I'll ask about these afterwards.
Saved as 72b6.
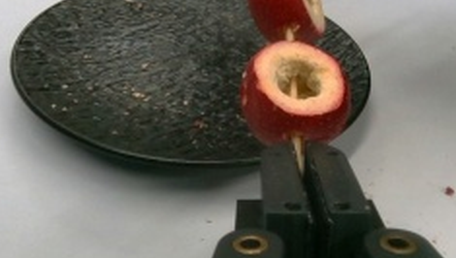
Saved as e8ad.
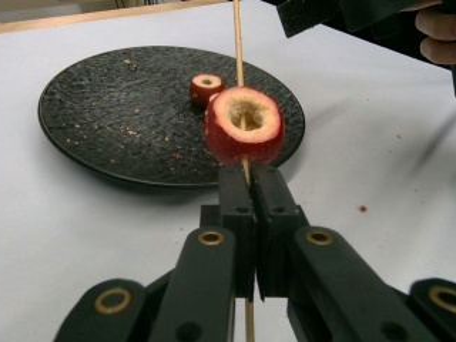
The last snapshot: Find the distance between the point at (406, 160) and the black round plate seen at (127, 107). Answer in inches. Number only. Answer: 9.6
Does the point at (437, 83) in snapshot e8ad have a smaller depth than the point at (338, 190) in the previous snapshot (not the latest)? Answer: no
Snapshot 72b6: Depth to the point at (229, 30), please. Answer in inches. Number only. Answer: 12.1
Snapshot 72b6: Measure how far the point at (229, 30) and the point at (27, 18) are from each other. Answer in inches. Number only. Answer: 5.8
